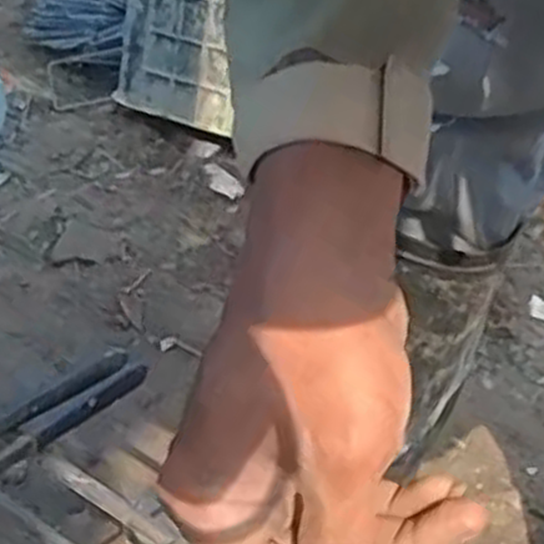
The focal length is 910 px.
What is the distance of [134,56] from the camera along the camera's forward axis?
1424 millimetres

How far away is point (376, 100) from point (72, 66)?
142.0 centimetres

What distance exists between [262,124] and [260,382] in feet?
0.33

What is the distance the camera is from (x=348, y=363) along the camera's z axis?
0.26 meters

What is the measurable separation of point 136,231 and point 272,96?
916mm

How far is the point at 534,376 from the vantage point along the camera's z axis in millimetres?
1102

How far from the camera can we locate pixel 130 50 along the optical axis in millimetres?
1427

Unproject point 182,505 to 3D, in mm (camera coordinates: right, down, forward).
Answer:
(-27, 72, 272)

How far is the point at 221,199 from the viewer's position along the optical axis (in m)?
1.32

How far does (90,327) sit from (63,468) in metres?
0.61

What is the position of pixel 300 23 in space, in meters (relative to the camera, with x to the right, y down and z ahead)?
(0.009, -0.081, 0.312)

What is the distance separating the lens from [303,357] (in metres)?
0.26

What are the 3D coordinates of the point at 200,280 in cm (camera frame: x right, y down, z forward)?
(-9.2, 1.1, 115.3)

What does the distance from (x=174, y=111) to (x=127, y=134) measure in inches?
3.58

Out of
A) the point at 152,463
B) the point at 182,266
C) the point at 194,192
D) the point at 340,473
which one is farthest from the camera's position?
the point at 194,192

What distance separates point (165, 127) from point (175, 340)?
545 mm

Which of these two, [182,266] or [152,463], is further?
[182,266]

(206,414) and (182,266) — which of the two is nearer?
(206,414)

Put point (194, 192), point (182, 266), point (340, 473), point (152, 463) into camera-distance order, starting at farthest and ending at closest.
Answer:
1. point (194, 192)
2. point (182, 266)
3. point (152, 463)
4. point (340, 473)

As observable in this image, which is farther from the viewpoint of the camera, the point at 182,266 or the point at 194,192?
the point at 194,192

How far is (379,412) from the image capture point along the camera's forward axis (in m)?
0.26

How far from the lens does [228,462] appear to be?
0.863 feet

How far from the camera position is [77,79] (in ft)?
5.31
